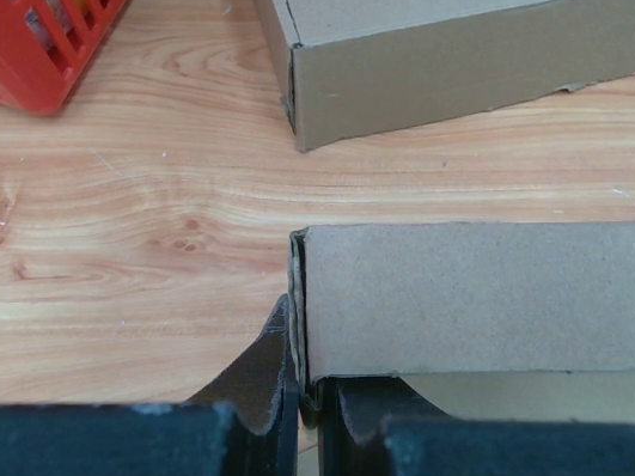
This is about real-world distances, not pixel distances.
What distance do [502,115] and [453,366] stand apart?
209 mm

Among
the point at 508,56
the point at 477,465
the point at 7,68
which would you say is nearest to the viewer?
the point at 477,465

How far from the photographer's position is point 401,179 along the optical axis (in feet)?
0.812

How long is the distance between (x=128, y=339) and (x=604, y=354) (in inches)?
7.27

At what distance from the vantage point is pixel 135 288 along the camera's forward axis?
0.225 metres

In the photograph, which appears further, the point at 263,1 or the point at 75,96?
the point at 75,96

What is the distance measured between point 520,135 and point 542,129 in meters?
0.012

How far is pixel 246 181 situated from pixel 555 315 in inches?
7.08

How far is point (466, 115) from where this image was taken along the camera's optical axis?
0.856 feet

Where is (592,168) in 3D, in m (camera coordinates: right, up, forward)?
(0.134, 0.034, 0.252)

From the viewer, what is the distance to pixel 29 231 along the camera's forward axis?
0.234m

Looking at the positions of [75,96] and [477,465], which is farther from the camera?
[75,96]

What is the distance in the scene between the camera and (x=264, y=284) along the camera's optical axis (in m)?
0.227

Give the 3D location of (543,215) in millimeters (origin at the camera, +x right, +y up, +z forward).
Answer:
(106, 10, 242)

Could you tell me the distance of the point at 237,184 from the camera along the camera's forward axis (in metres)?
0.245

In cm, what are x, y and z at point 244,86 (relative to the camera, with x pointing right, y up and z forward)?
(-3.7, 7.7, 26.6)

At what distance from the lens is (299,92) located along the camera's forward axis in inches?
8.60

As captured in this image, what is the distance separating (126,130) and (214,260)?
3.26 inches

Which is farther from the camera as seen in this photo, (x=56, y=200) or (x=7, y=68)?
(x=56, y=200)

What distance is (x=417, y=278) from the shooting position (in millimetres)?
89

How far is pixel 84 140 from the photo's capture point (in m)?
0.252

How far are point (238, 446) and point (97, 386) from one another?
19.7 cm

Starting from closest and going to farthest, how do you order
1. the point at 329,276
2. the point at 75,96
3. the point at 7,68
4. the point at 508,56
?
the point at 329,276
the point at 7,68
the point at 508,56
the point at 75,96
